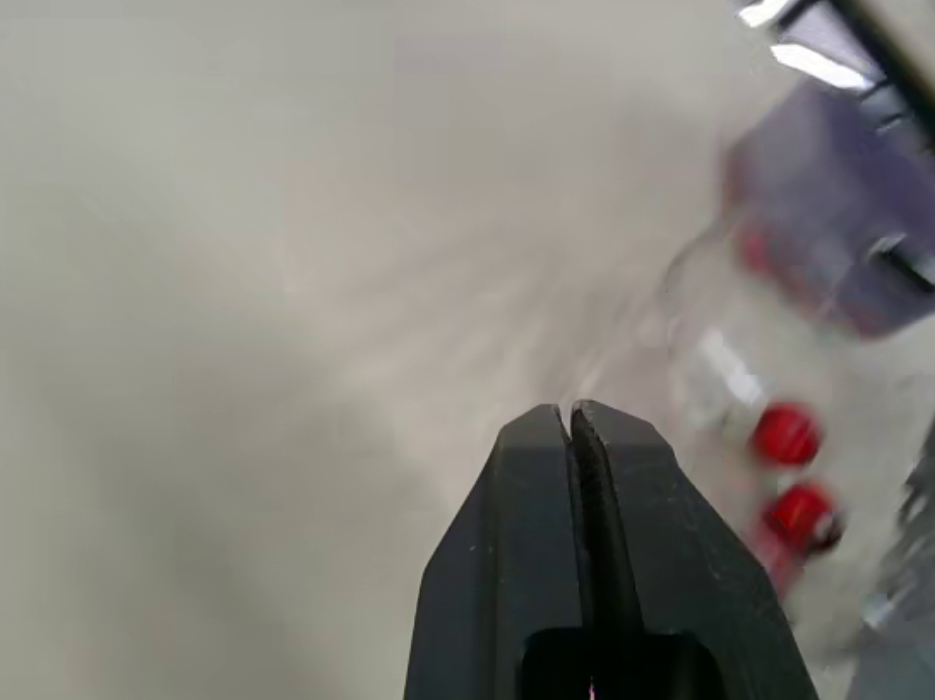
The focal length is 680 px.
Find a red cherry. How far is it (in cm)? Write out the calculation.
Position in the image: (786, 438)
Opposite edges: (752, 433), (821, 433)
Span in pixels = 821 - 752 = 69 px
True span ≈ 3.1 cm
Depth = focal length × true span / span in pixels = 680 × 3.1 / 69 = 30.6 cm
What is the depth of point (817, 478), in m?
0.349
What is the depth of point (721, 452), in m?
0.315
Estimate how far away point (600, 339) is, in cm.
30.4
